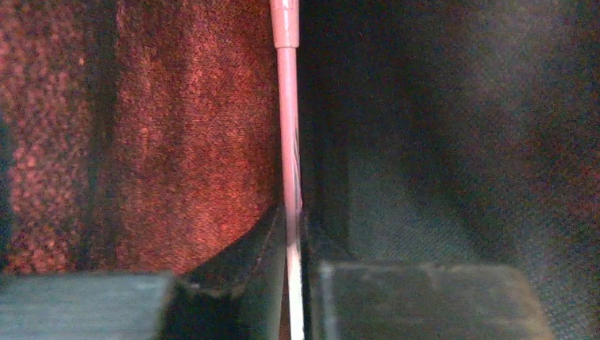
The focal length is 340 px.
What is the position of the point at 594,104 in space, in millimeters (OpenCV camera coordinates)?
(74, -16, 83)

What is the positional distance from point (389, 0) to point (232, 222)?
0.370 feet

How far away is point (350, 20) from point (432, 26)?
0.042m

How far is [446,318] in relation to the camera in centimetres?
3.0

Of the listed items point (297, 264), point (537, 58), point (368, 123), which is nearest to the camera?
point (537, 58)

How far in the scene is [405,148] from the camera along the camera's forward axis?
0.438 ft

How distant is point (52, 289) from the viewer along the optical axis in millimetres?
33

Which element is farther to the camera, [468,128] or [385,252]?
[385,252]

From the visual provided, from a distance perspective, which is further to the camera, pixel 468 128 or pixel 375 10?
pixel 375 10

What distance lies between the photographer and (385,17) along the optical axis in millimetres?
132

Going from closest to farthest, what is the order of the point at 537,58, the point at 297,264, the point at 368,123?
the point at 537,58 → the point at 297,264 → the point at 368,123

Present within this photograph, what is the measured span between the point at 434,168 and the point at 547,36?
5.2cm

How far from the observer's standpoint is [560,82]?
8.8 centimetres

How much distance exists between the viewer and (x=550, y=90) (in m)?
0.090

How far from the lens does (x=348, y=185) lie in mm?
161

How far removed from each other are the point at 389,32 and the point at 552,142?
2.79 inches

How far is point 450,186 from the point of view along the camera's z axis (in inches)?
4.69

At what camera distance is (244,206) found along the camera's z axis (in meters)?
0.159

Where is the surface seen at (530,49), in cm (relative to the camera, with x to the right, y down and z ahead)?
(6.4, -3.3, 9.2)

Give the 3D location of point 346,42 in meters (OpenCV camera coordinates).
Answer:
(0.021, -0.057, 0.151)

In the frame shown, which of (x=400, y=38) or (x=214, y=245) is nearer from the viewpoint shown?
(x=400, y=38)

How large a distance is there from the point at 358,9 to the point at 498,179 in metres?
0.089

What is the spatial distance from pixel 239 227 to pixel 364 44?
0.098 meters
